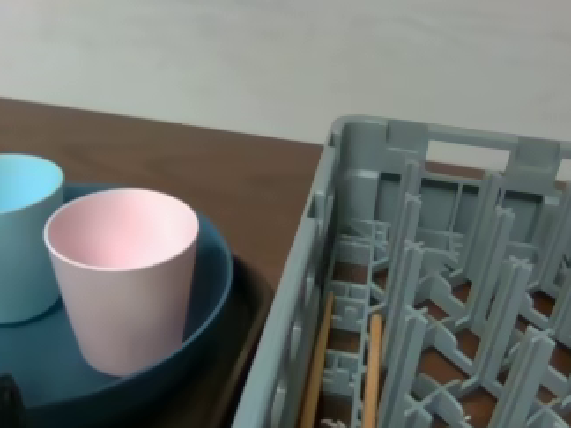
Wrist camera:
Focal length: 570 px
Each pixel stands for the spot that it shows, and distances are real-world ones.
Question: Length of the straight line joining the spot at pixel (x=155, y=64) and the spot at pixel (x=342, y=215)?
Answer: 11.8 inches.

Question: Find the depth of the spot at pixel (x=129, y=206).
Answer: 12.6 inches.

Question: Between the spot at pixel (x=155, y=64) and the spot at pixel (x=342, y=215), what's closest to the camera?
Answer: The spot at pixel (x=342, y=215).

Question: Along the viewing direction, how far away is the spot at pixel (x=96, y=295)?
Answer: 10.8 inches.

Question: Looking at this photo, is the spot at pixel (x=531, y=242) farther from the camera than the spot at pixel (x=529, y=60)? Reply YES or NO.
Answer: NO.

